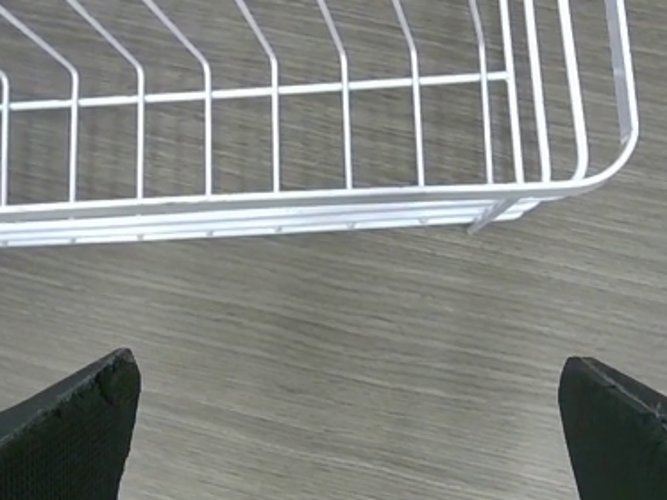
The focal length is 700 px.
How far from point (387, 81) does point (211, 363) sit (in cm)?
15.1

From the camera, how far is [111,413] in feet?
0.442

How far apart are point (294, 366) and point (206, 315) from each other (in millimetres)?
46

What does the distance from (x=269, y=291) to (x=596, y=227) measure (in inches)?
5.84

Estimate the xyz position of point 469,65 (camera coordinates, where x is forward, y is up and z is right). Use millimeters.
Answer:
(329, 86, 64)

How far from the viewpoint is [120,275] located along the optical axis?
321 millimetres

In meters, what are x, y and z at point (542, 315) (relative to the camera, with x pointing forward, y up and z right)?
(0.301, -0.029, 0.091)

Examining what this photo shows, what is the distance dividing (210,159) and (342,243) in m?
0.072

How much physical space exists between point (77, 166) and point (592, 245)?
0.780 feet

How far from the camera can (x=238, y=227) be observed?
307 millimetres

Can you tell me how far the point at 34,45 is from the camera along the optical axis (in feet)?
1.147

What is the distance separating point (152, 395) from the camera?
12.10 inches

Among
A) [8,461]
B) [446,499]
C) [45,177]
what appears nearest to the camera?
[8,461]

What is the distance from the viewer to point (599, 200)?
31.0 cm

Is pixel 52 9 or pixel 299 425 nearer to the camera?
pixel 299 425

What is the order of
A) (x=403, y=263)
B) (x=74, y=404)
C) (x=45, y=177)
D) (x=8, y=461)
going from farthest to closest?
1. (x=45, y=177)
2. (x=403, y=263)
3. (x=74, y=404)
4. (x=8, y=461)

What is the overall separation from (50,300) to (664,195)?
27.9 centimetres

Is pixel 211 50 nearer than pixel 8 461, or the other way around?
pixel 8 461

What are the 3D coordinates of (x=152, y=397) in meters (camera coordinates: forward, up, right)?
(0.307, -0.064, -0.078)

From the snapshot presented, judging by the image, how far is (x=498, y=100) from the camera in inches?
12.76

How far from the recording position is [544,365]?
29.6 centimetres

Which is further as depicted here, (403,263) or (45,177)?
(45,177)

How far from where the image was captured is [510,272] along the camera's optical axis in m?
0.306
